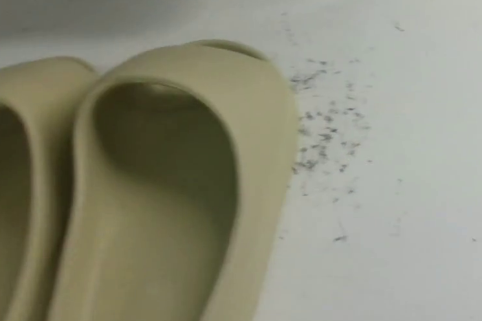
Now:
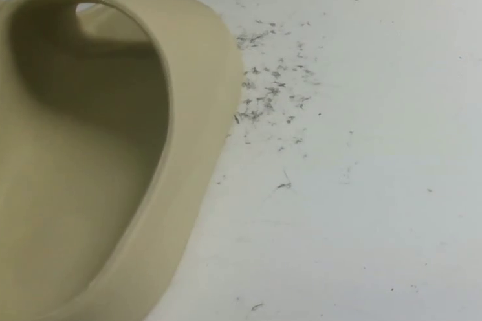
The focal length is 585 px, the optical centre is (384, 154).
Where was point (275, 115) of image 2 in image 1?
[329, 164]
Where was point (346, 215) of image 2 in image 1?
[397, 268]
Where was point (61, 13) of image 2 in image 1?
[136, 88]
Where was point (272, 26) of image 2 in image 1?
[322, 65]
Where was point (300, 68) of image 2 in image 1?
[350, 111]
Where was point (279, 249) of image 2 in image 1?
[338, 304]
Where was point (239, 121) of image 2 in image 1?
[297, 171]
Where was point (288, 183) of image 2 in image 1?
[344, 235]
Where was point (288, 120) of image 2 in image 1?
[341, 168]
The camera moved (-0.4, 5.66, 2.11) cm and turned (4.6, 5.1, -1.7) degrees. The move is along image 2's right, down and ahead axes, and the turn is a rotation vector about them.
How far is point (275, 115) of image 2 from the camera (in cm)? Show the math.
In image 1: (329, 164)
Lens distortion: small
With the camera's turn undone = (329, 164) rotated by (-4.6, -5.1, 1.7) degrees = (275, 209)
Parallax in y = 209 - 115 = 94 px
Pixels from centre = 209 - 154 = 55 px
Depth = (focal length × move down - pixels from centre × move ahead) / parallax = (585 × 5.66 - 55 × 2.11) / 94 = (3311.1 - 116.05) / 94 = 3195.05 / 94 = 34.0 cm
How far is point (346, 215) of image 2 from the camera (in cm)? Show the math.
In image 1: (397, 268)
Lens distortion: small
With the camera's turn undone = (397, 268) rotated by (-4.6, -5.1, 1.7) degrees = (340, 318)
Parallax in y = 318 - 215 = 103 px
Pixels from centre = 318 - 154 = 164 px
Depth = (focal length × move down - pixels from centre × move ahead) / parallax = (585 × 5.66 - 164 × 2.11) / 103 = (3311.1 - 346.04) / 103 = 2965.06 / 103 = 28.8 cm
